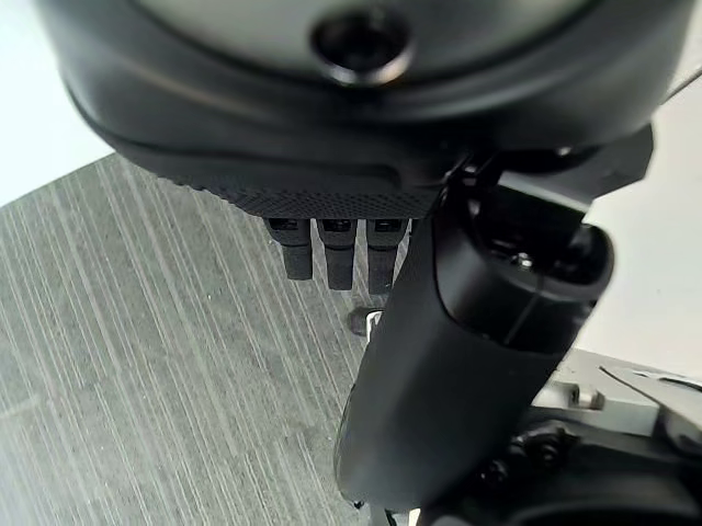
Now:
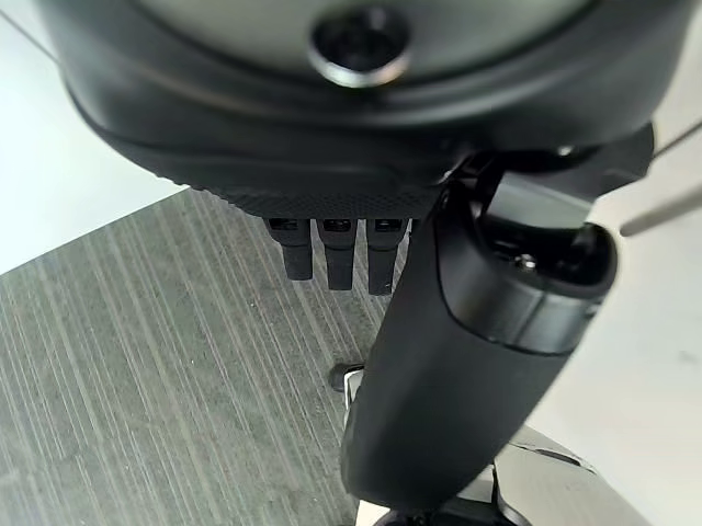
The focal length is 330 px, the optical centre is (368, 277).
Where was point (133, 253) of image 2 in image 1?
[147, 182]
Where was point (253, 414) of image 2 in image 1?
[270, 353]
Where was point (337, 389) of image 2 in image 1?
[356, 332]
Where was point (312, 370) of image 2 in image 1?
[330, 313]
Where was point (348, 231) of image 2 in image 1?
on the gripper
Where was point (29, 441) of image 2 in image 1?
[47, 367]
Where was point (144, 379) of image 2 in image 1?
[160, 312]
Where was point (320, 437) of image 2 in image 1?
[337, 379]
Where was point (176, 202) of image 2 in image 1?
hidden
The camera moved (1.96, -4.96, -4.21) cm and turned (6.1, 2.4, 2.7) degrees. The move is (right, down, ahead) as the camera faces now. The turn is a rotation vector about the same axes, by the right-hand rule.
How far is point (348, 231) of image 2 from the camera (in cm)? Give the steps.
Same point in image 1: it moves with the camera, so can't triangulate
Estimated depth ≈ 13.5 cm
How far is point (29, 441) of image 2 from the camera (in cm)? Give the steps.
Same point in image 1: (47, 367)
Lens distortion: too large to triangulate
Estimated depth ≈ 65.3 cm
